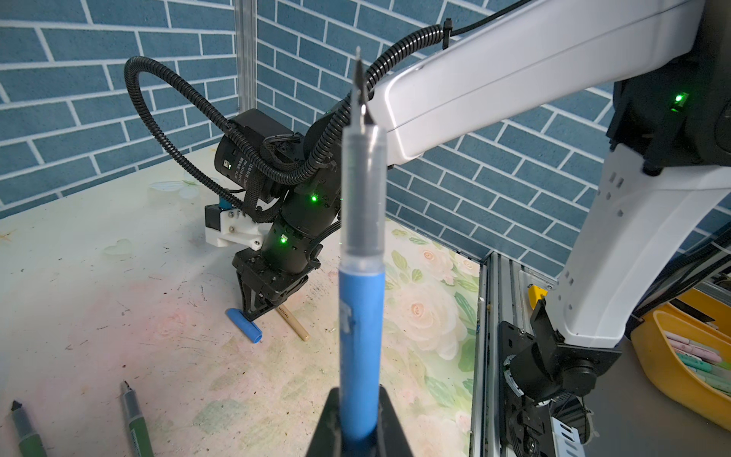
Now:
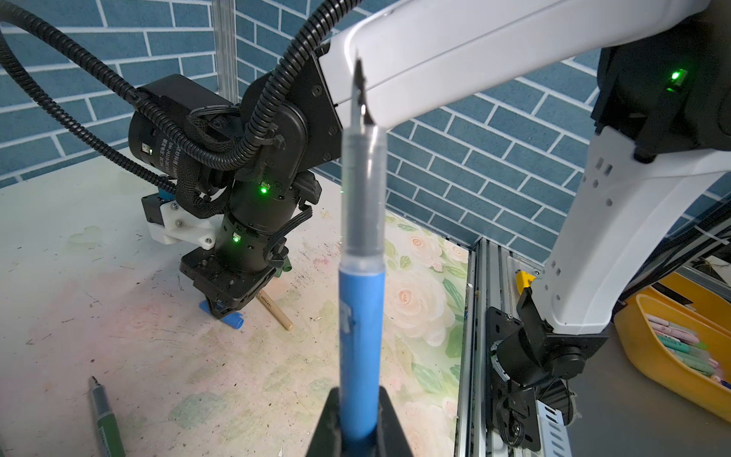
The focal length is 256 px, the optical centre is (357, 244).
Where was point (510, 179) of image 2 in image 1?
[521, 194]
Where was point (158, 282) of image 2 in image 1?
[183, 292]
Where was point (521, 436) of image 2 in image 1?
[536, 453]
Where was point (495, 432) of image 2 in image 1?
[509, 448]
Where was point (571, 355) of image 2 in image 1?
[581, 368]
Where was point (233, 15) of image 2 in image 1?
[255, 42]
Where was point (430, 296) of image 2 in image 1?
[442, 309]
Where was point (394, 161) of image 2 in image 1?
[405, 177]
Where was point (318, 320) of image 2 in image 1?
[332, 331]
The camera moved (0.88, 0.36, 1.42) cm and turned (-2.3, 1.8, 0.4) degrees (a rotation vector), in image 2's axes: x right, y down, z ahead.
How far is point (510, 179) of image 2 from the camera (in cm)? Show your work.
Match in image 1: (521, 194)
Lens distortion: small
With the camera's turn undone = (521, 194) rotated by (2.3, -1.8, -0.4) degrees = (511, 183)
Parallax in y = 183 − 179 = 4 px, too small to triangulate
Estimated depth ≈ 52.2 cm
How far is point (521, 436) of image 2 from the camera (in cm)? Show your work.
Match in image 1: (536, 453)
Lens distortion: small, but non-square pixels can throw off triangulation
Estimated depth ≈ 31.8 cm
